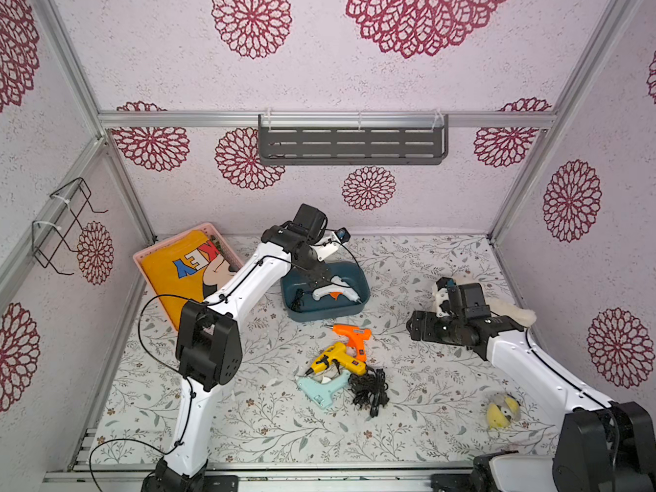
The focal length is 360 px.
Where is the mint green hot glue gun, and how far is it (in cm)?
(321, 393), 87.8 cm
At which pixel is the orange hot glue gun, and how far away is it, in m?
(356, 336), 0.979 m
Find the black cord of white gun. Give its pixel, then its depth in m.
(296, 307), 1.026 m
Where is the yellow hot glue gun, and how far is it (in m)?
(337, 353), 0.940 m
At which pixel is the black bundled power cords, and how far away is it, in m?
(369, 389), 0.874 m
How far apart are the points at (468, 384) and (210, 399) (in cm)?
65.0
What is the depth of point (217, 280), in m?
1.049
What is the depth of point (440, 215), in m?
1.235
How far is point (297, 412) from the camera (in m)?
0.868
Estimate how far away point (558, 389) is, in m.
0.482
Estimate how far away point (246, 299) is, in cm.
58.7
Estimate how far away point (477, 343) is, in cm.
63.3
